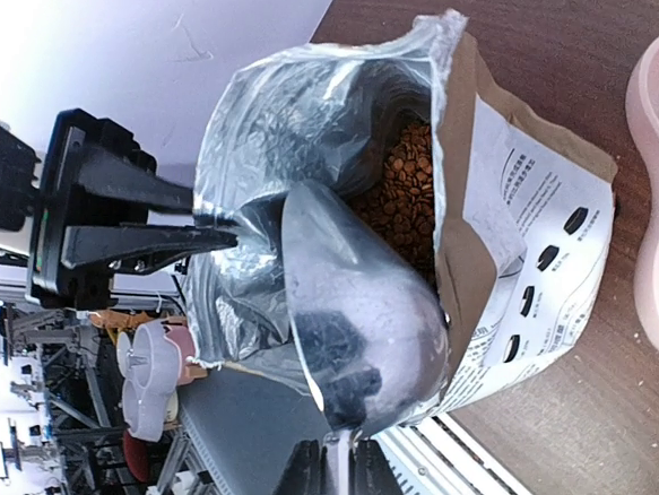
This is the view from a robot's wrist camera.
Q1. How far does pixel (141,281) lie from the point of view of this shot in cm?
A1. 74.5 cm

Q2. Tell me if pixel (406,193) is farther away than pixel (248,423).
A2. nope

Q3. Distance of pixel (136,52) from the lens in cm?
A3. 50.5 cm

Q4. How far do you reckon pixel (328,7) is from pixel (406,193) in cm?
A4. 50.2 cm

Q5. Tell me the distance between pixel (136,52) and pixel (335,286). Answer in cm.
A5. 60.2 cm

